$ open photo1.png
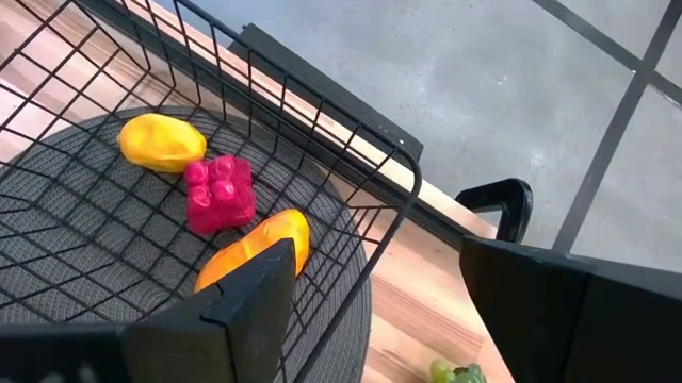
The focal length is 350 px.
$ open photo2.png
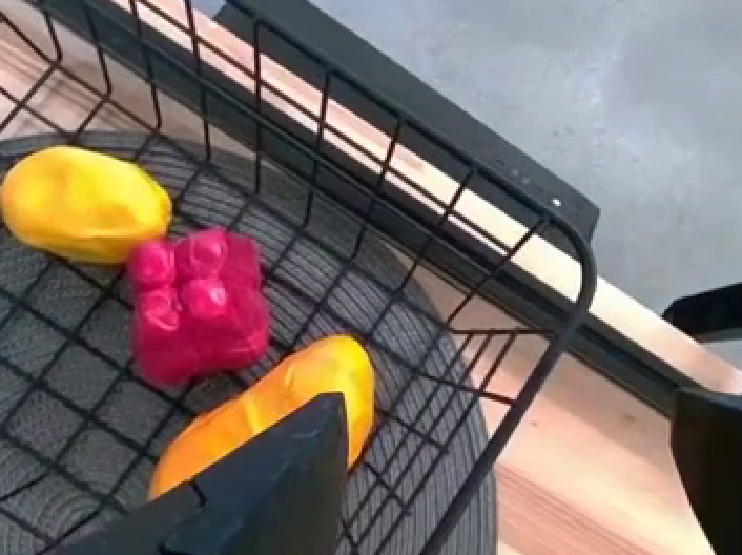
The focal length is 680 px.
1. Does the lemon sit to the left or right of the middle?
Left
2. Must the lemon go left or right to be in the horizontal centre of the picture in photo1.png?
Right
